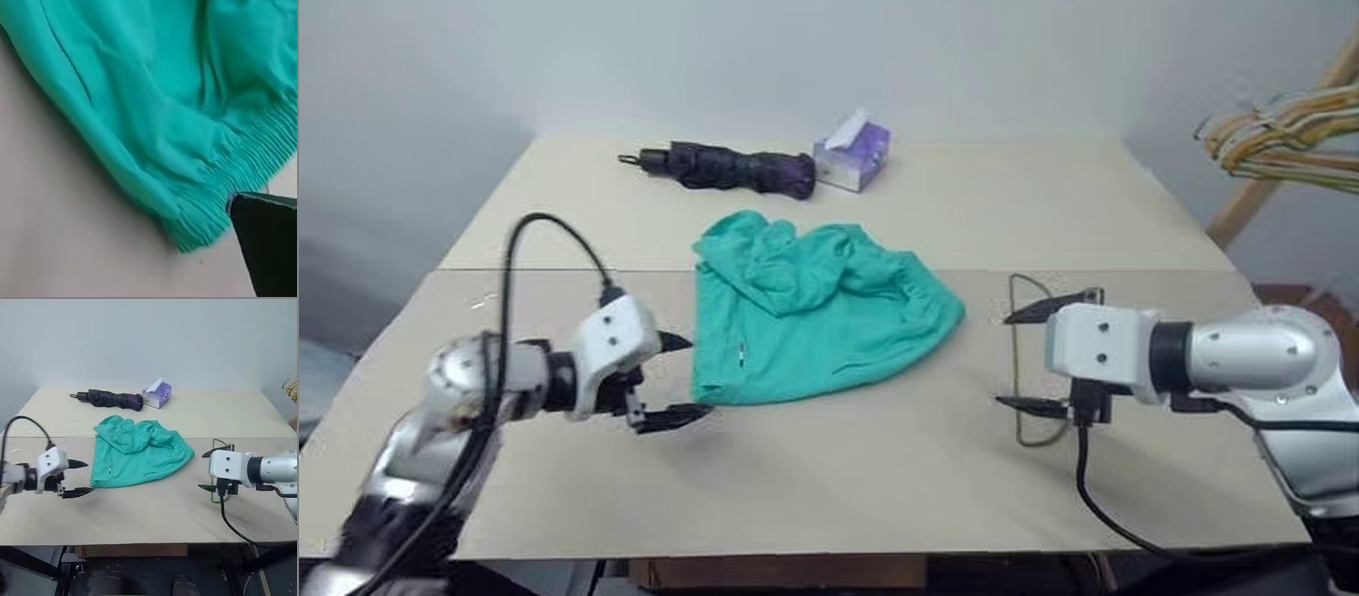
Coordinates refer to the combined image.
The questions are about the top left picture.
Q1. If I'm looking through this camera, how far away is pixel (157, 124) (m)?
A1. ~0.245 meters

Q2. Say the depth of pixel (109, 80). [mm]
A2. ~235 millimeters

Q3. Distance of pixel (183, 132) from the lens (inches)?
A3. ~10.3 inches

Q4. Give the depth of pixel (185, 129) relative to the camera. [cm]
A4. ~26.4 centimeters

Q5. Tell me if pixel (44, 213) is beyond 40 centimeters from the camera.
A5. No

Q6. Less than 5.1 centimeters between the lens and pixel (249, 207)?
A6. No

